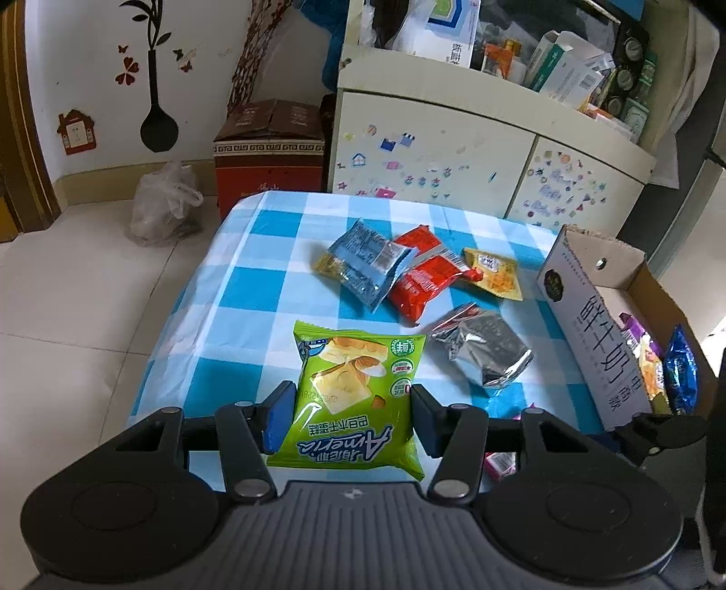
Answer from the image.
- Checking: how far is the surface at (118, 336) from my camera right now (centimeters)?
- 55.8 cm
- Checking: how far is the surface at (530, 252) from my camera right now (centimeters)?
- 40.9 cm
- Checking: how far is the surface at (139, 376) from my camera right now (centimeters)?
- 51.5 cm
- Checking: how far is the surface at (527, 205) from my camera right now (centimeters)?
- 44.3 cm
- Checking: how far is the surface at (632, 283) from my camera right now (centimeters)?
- 36.5 cm
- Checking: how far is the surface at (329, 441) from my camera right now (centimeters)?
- 13.5 cm
